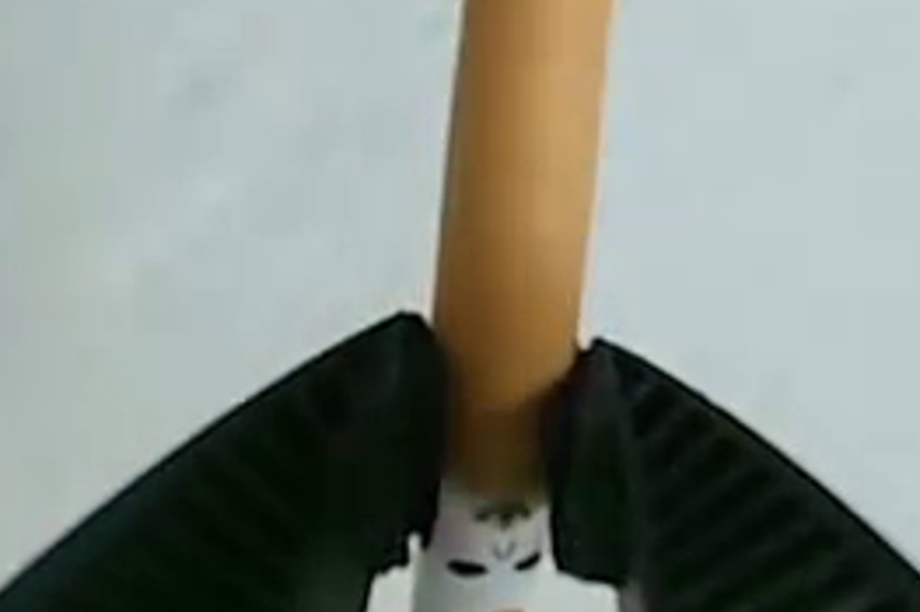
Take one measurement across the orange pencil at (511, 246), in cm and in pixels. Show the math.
True size ≈ 1.3 cm
Edges: (441, 239), (587, 254)
Apparent size = sqrt((587 - 441)^2 + (254 - 239)^2) = 147 px
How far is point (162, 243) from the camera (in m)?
0.244
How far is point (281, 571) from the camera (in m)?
0.104
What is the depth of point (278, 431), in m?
0.120
